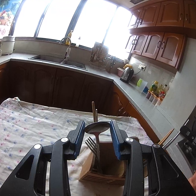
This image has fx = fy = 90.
Q: When you look at this picture and think about how far things are from the camera, which would you say is nearer, the kettle at (x=127, y=74) or the spot at (x=64, y=133)?
[a] the spot at (x=64, y=133)
[b] the kettle at (x=127, y=74)
A: a
Q: Tell me if the sink at (x=59, y=60) is nearer to the camera than 900 mm.
[a] Yes
[b] No
A: b
Q: How far off is the wooden utensil holder at (x=105, y=176) from whoever took this picture?
[a] 305 mm
[b] 140 mm
[c] 207 mm
A: b
